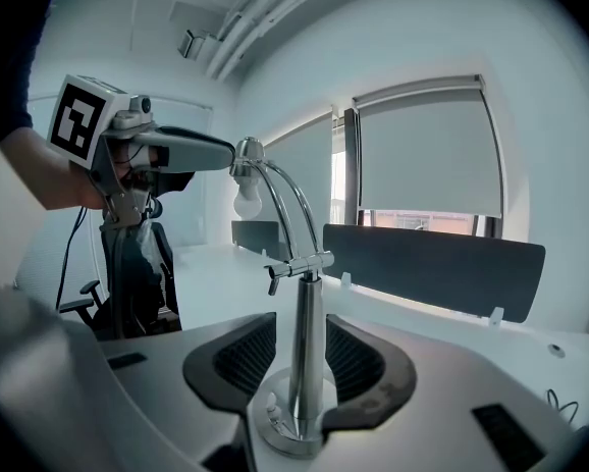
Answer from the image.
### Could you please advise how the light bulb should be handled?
Gently, as it may break.

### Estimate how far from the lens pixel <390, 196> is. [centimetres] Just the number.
68.9

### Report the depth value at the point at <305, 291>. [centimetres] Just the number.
12.5

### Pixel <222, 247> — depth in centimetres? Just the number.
144.5

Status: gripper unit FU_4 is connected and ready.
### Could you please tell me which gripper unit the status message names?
FU_4

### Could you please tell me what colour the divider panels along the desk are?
Dark grey.

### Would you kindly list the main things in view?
There is a metal lamp with a bulb, gripper jaws, a second gripper with a black and white marker, a desk, dark divider panels, an office chair and windows with blinds.

